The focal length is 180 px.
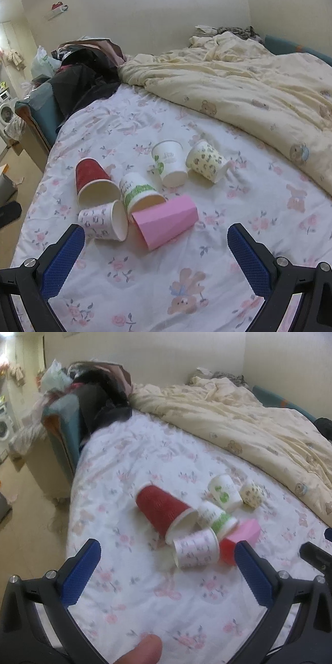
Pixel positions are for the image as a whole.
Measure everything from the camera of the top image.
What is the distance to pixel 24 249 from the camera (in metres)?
0.255

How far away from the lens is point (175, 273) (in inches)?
9.12

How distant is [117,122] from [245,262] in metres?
0.563

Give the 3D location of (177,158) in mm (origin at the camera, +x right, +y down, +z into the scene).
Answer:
(22, -15, 343)

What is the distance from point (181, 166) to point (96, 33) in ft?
4.866

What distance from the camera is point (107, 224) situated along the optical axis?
0.247 metres

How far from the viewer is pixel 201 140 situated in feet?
1.465

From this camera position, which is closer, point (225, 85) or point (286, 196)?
point (286, 196)

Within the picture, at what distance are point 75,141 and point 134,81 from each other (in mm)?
475

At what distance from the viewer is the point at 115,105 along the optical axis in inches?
26.40

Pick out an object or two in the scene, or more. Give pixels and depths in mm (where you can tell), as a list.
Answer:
- bin [2, 190]
- cream bear-print duvet [291, 94]: 449 mm
- washing machine [5, 113]
- pink cup [166, 221]: 249 mm
- floral bed sheet [151, 293]: 211 mm
- cream patterned cup [206, 161]: 330 mm

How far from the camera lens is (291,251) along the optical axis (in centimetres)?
20.9

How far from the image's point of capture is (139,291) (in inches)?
8.53

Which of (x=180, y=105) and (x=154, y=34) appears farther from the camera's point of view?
(x=154, y=34)

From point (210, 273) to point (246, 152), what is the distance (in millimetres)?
275

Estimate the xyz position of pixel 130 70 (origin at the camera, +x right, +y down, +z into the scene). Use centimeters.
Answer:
(-17.9, -51.2, 82.8)

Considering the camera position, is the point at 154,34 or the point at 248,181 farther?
the point at 154,34

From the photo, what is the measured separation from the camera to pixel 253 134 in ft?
1.312
